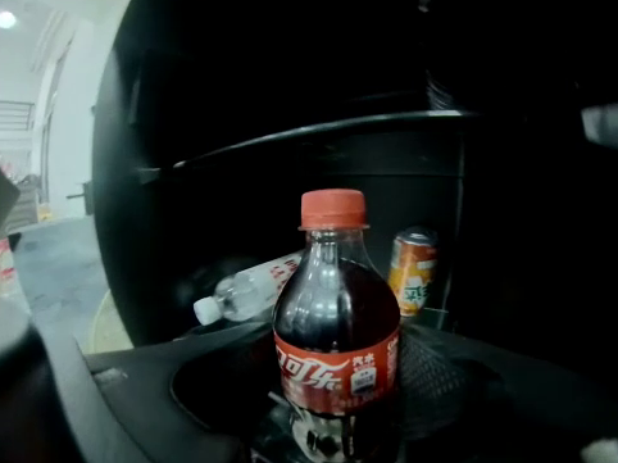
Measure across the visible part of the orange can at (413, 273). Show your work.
Actual span: about 5.9 cm
Edge pixels: (390, 269), (433, 277)
Apparent span = sqrt((433 - 390)^2 + (277 - 269)^2) = 44 px
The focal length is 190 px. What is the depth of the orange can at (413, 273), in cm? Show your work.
Distance from the camera = focal length * actual span / apparent span = 190 * 5.9 / 44 = 25.5 cm
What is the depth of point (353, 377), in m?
0.065
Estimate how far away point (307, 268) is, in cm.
8.2
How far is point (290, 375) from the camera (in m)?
0.070
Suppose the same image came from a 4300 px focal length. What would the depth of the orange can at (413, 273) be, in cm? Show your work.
Distance from the camera = focal length * actual span / apparent span = 4300 * 5.9 / 44 = 576.6 cm
